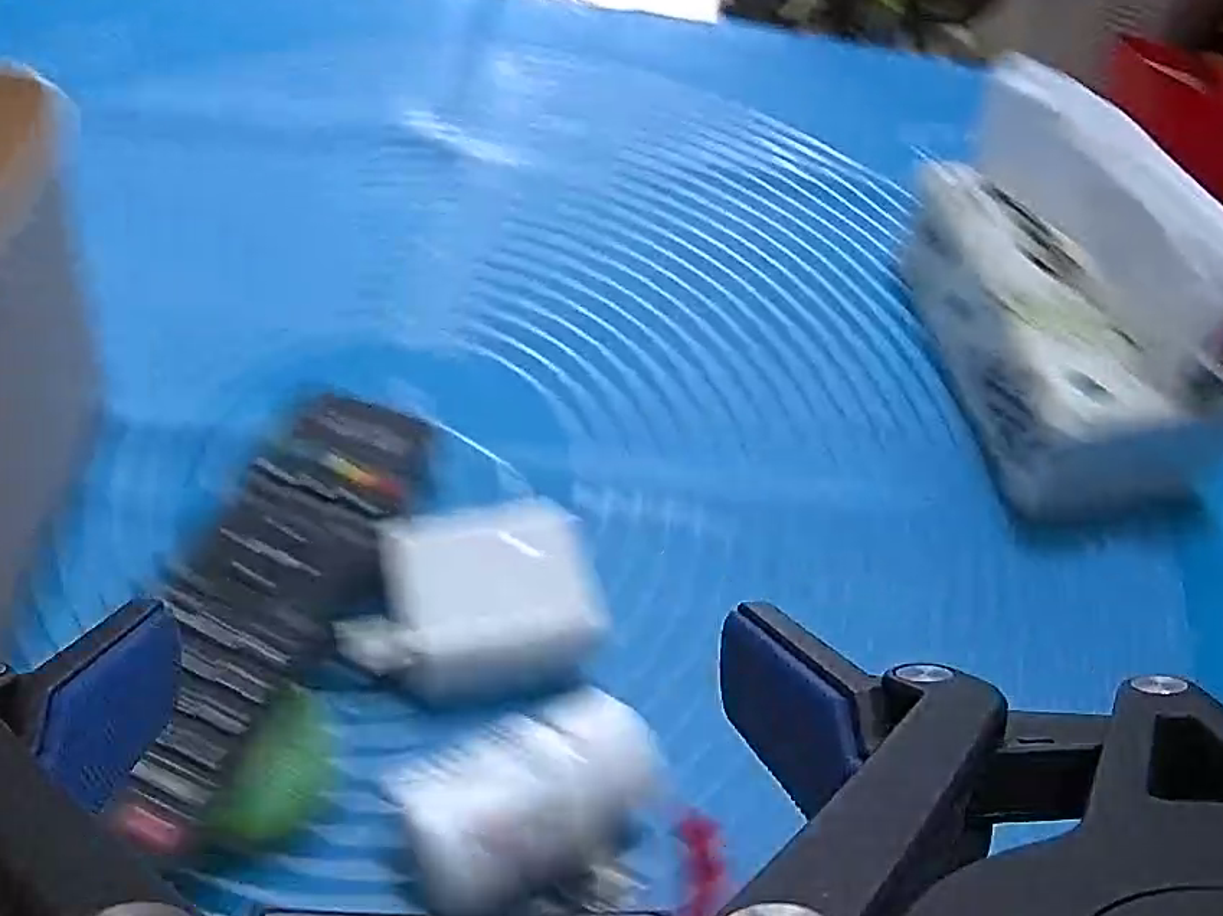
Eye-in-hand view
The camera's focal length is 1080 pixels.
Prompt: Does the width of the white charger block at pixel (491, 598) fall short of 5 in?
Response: Yes.

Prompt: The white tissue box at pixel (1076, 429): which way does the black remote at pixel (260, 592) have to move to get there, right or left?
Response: Right.

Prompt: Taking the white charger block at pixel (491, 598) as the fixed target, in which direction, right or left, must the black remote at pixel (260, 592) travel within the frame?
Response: Right.

